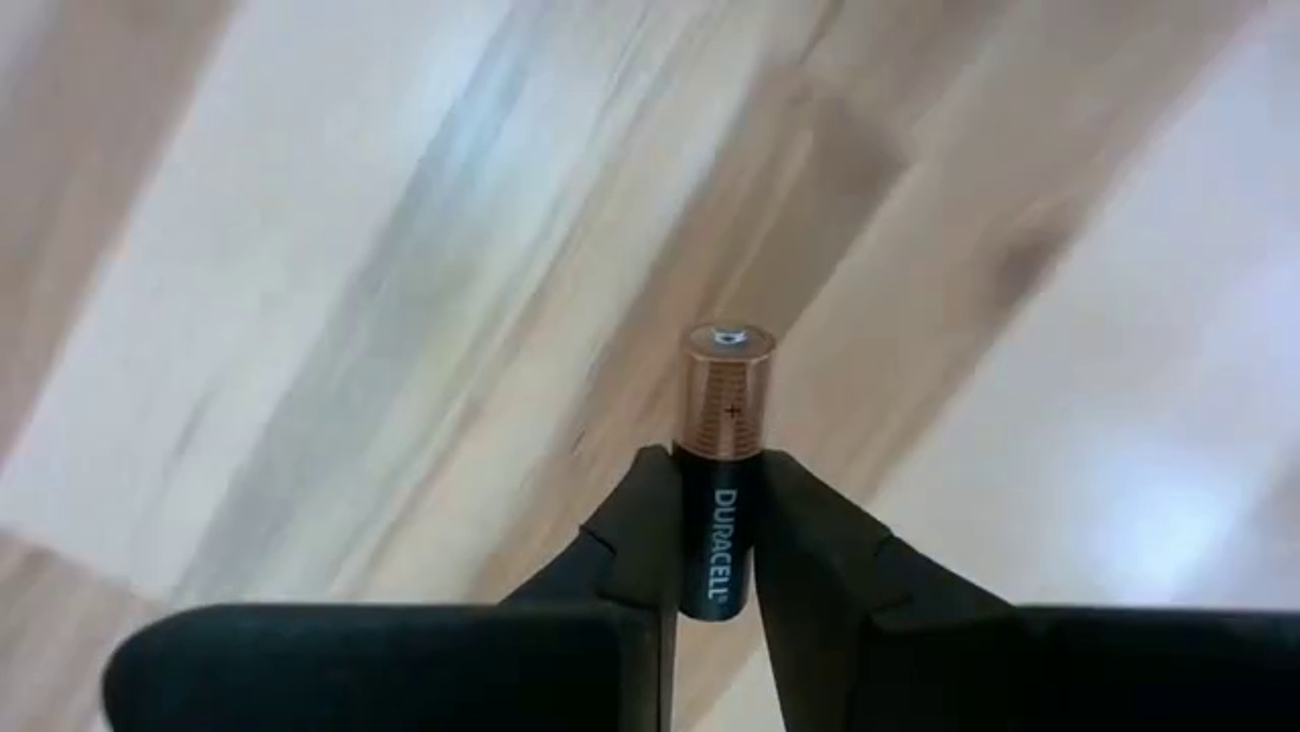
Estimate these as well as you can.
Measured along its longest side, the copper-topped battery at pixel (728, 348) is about 2.0 centimeters.
